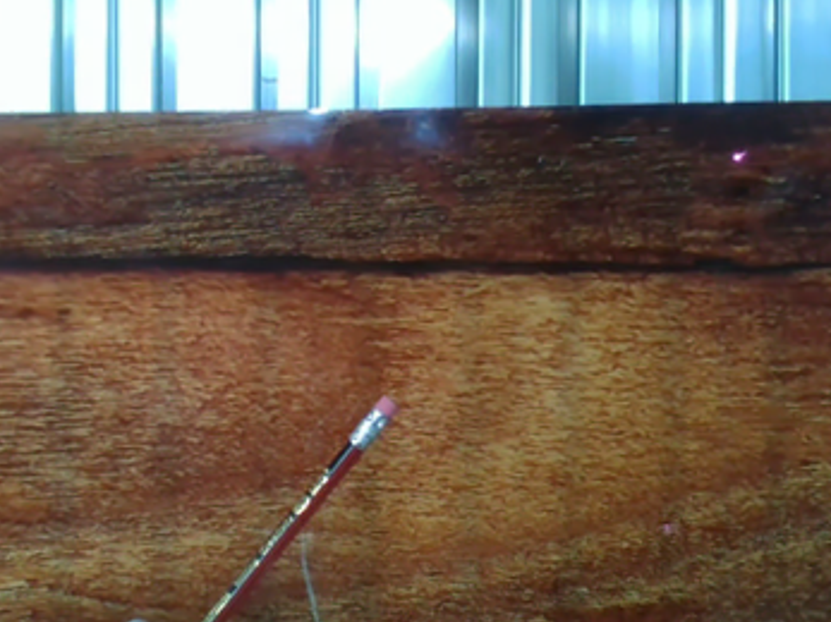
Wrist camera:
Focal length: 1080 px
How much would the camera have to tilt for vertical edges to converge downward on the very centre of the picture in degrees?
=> 5°
